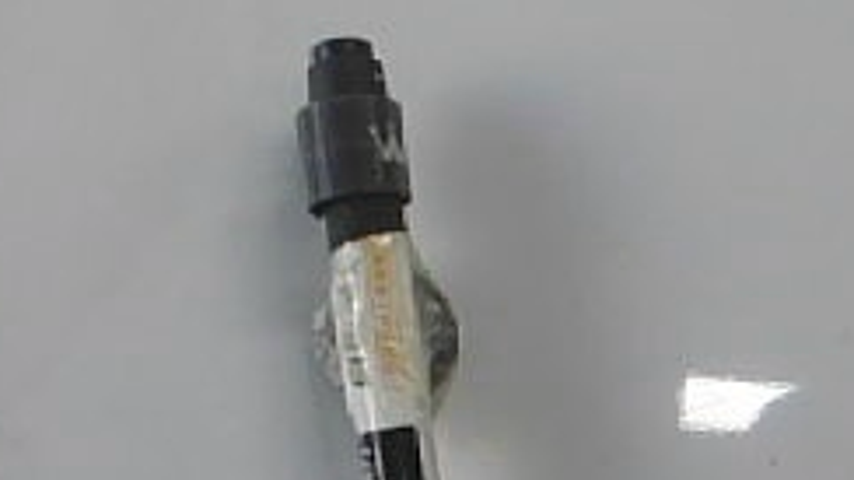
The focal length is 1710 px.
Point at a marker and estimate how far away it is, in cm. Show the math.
Location: (348, 120)
Opposite edges: (340, 384), (427, 373)
Size in the image = sqrt((427 - 340)**2 + (384 - 373)**2) = 88 px
Physical size ~ 1.7 cm
Distance = focal length * physical size / size in the image = 1710 * 1.7 / 88 = 33.0 cm
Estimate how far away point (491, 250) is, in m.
0.366
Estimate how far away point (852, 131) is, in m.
0.366
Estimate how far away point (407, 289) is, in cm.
34.3
